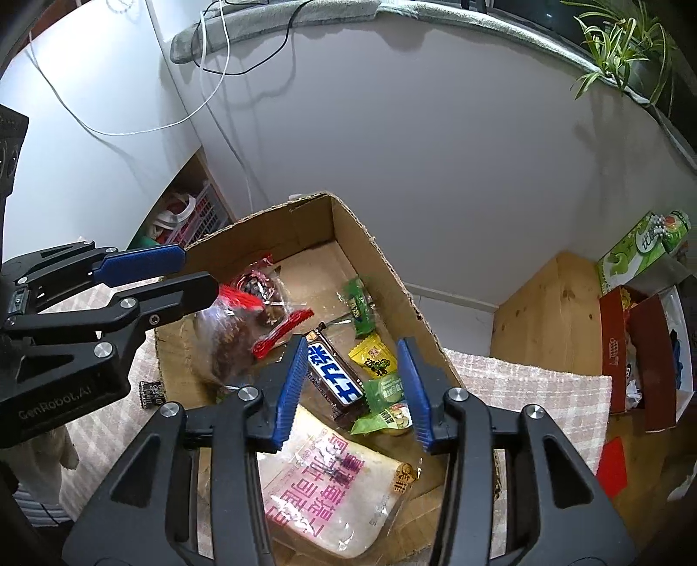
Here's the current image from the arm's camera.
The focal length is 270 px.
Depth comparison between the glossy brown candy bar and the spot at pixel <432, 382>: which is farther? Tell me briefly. Probably the glossy brown candy bar.
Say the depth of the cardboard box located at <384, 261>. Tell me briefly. Roughly 0.174 meters from the viewpoint.
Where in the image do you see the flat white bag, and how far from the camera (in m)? <331, 488>, 0.117 meters
